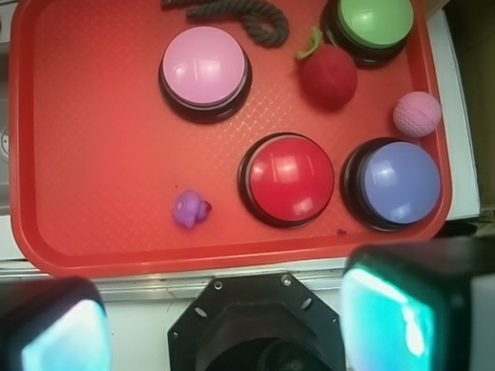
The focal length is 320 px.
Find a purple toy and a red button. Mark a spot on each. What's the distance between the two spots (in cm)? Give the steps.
Purple toy: at (189, 208), depth: about 26.7 cm
Red button: at (287, 179), depth: about 26.4 cm
Difference in the image plane: about 8.6 cm
Depth difference = 26.7 - 26.4 = 0.3 cm
Distance = sqrt(difference in the image plane^2 + depth difference^2) = sqrt(8.6^2 + 0.3^2) = 8.6 cm
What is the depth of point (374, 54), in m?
0.288
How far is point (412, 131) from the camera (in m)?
0.282
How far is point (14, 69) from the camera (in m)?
0.285
